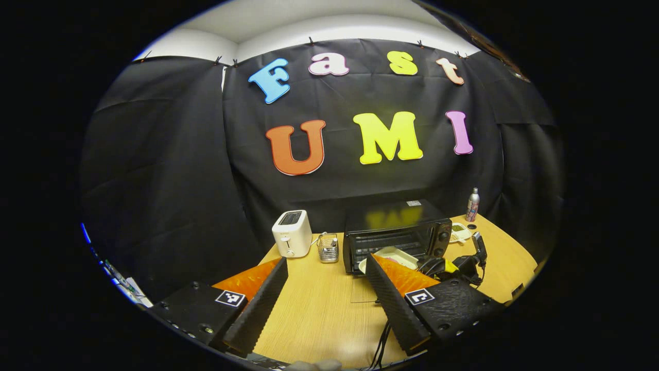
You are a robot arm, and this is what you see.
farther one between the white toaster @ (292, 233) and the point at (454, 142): point at (454, 142)
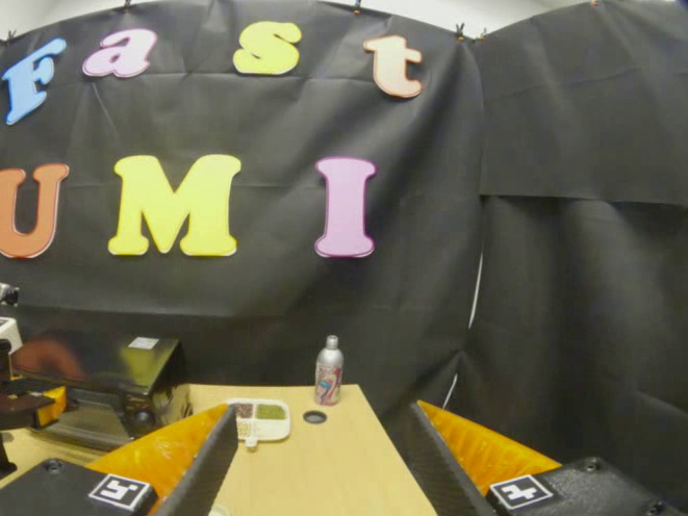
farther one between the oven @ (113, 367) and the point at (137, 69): point at (137, 69)
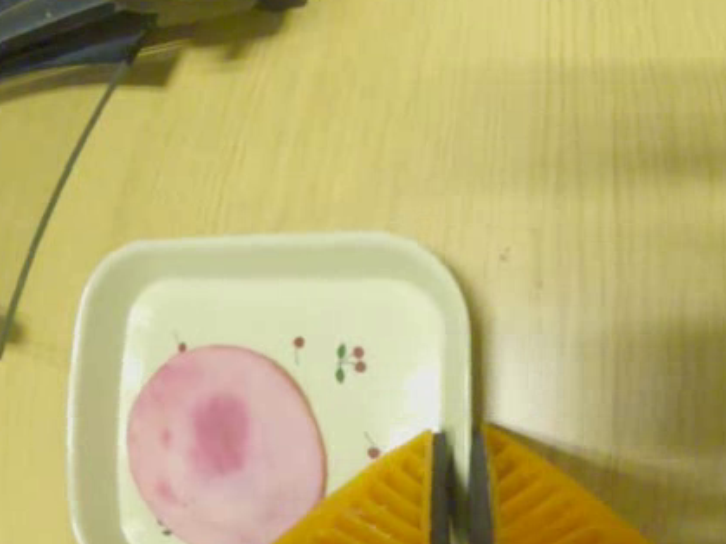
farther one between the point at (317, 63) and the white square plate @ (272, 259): point at (317, 63)
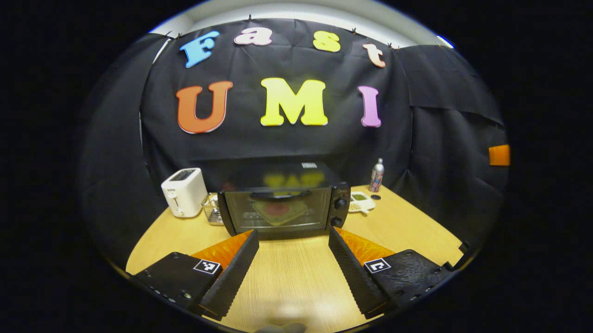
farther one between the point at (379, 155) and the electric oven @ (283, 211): point at (379, 155)
